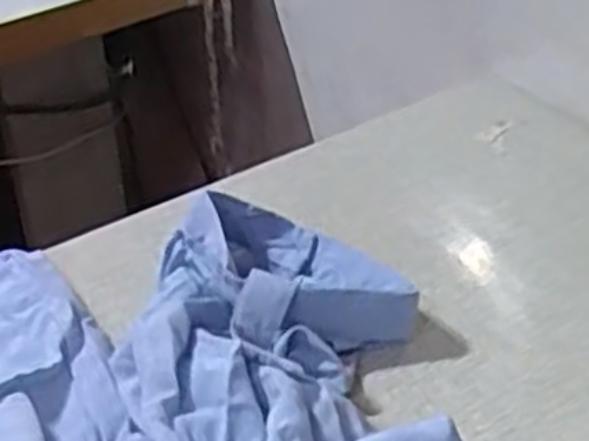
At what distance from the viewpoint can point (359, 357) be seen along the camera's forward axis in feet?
1.514

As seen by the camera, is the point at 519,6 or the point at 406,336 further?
the point at 519,6

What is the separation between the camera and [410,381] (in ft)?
1.494

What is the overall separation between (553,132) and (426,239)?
5.54 inches

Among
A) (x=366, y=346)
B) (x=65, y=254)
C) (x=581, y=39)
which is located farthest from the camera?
(x=581, y=39)

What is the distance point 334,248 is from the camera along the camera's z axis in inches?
19.94

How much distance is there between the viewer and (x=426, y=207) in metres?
0.558

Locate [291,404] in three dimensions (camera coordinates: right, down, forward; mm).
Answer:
(-2, 74, 389)

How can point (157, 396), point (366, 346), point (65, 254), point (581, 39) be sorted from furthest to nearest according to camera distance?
1. point (581, 39)
2. point (65, 254)
3. point (366, 346)
4. point (157, 396)

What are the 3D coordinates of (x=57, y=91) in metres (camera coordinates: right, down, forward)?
(-0.237, -0.129, 0.932)

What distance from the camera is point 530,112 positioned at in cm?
63.7

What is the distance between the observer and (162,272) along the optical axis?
50.2 centimetres

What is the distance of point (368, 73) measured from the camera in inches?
31.26

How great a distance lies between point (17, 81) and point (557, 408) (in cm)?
63.1

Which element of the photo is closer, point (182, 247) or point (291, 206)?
point (182, 247)

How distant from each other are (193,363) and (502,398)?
0.464ft

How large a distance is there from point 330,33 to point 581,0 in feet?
0.912

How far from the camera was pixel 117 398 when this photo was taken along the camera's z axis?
0.424 metres

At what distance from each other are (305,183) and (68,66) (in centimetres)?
43.5

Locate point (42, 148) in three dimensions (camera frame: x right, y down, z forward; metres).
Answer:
(-0.255, -0.073, 0.945)

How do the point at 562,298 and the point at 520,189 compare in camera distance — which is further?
the point at 520,189

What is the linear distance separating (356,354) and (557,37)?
271 mm

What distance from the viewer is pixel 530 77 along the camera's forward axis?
63.9 cm
